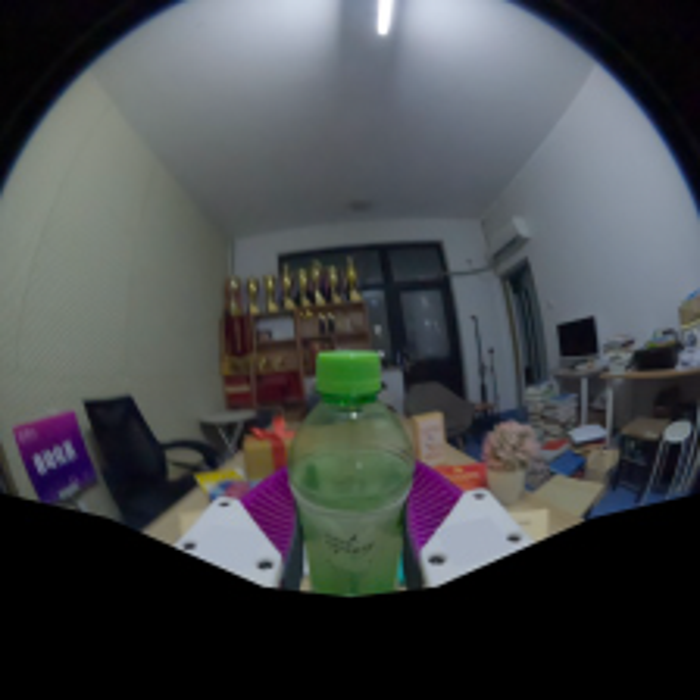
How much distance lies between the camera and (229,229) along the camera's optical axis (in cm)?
300.7

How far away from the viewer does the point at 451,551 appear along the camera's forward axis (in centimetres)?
6.2

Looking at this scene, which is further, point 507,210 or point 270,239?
point 270,239

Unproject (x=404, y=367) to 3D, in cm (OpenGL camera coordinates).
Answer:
(65.8, -23.3, -335.5)

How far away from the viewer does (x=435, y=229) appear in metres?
3.47

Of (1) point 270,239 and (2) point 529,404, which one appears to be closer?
(2) point 529,404

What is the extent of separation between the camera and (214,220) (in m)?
2.68

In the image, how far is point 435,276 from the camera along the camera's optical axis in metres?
3.46

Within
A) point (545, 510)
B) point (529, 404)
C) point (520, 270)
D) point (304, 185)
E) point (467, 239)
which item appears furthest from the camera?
point (467, 239)

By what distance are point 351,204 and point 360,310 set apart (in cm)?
130.7

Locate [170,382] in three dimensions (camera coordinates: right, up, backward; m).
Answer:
(-1.474, -0.279, -1.849)

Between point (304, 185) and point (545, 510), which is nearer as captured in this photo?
point (545, 510)

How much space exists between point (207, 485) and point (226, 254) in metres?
3.22

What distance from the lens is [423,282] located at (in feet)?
11.33

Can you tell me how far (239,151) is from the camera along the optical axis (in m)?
1.72

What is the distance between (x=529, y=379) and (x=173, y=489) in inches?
159.60

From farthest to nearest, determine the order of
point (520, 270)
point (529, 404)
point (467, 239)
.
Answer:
point (467, 239), point (520, 270), point (529, 404)

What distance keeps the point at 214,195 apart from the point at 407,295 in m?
2.62

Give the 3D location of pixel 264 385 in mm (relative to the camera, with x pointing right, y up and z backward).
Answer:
(-974, -416, -2910)

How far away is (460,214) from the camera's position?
3286 millimetres

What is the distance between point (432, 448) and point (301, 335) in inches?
98.00

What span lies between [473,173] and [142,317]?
3.43m

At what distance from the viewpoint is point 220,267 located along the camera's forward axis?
2.92 meters
